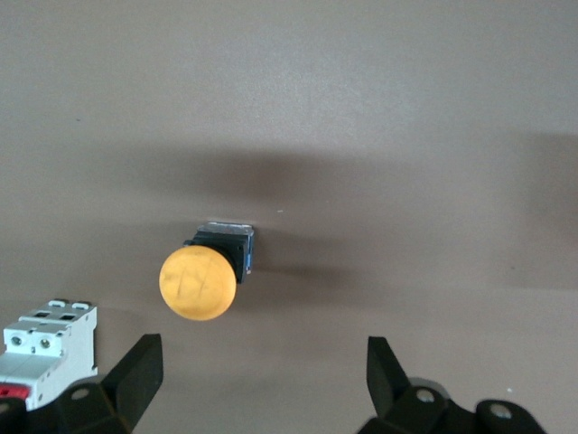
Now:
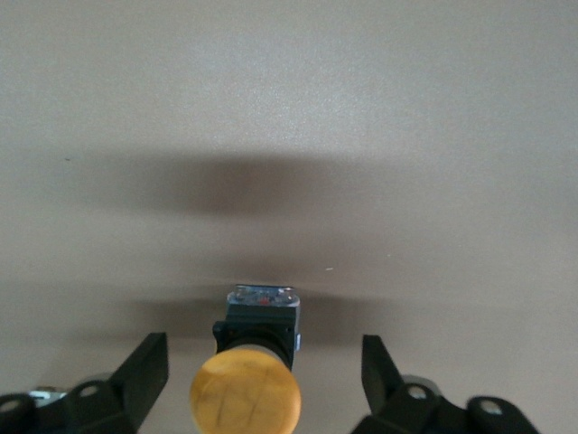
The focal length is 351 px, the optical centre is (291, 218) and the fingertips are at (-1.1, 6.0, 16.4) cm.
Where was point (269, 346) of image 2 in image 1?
[221, 253]
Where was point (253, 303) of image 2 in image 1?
[217, 231]
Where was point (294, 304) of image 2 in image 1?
[248, 234]
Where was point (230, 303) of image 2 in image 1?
[199, 230]
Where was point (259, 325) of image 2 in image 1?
[218, 243]
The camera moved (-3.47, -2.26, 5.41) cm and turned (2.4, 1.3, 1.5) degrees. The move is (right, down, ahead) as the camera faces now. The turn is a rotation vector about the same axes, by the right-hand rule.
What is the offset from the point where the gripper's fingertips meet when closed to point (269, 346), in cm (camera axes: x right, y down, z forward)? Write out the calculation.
Same point in image 1: (221, 253)
Lens distortion: small
Without the rotation = (221, 253) rotated by (-2.4, -1.3, -1.5) degrees = (213, 270)
Shift in y = 270 - 346 = -76 px
Pixels from centre = 270 - 218 = 52 px
Depth = (focal length * move down - pixels from centre * move ahead) / shift = (351 * (-2.26) - 52 * 5.41) / (-76) = (-793.26 - 281.32) / (-76) = -1074.58 / (-76) = 14.1 cm
Right of the camera = (x - centre x) * depth / focal length = (269 - 291) * 14.1 / 351 = -0.9 cm
Down from the camera = (y - centre y) * depth / focal length = (346 - 218) * 14.1 / 351 = 5.1 cm
From the fingertips = (right, down, depth) - fingertips = (-0.9, 5.1, 14.1) - (-1.1, 6.0, 16.4) = (0.2, -0.9, -2.3) cm
Is that point where the fingertips would close? maybe
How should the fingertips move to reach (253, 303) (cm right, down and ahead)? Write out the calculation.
Same point in image 1: (217, 231)
Lens distortion: small
Without the rotation = (217, 231) rotated by (-2.4, -1.3, -1.5) degrees = (209, 248)
Shift in y = 248 - 303 = -55 px
Pixels from centre = 248 - 218 = 30 px
Depth = (focal length * move down - pixels from centre * move ahead) / shift = (351 * (-2.26) - 30 * 5.41) / (-55) = (-793.26 - 162.3) / (-55) = -955.56 / (-55) = 17.4 cm
Right of the camera = (x - centre x) * depth / focal length = (253 - 291) * 17.4 / 351 = -1.9 cm
Down from the camera = (y - centre y) * depth / focal length = (303 - 218) * 17.4 / 351 = 4.2 cm
From the fingertips = (right, down, depth) - fingertips = (-1.9, 4.2, 17.4) - (-1.1, 6.0, 16.4) = (-0.8, -1.8, 1.0) cm
Is that point where the fingertips would close? maybe
